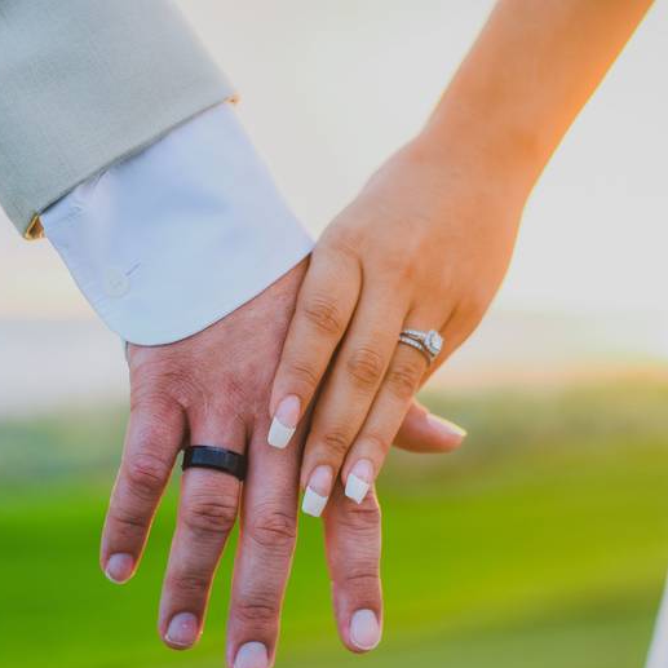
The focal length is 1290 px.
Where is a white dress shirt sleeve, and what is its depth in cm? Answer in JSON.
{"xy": [177, 233], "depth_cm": 44.1}
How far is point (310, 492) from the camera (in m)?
0.431
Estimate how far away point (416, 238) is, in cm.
45.8
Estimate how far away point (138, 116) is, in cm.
42.8
